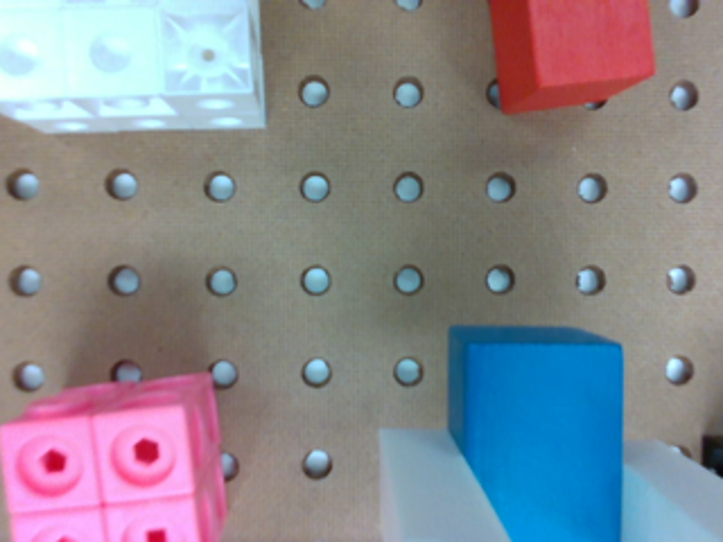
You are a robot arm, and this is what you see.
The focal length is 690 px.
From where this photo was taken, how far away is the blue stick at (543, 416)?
124 millimeters.

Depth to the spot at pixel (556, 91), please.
161 millimeters.

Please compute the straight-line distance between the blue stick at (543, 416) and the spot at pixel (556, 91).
78 millimeters.

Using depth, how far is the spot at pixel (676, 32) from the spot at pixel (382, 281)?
103 millimeters.

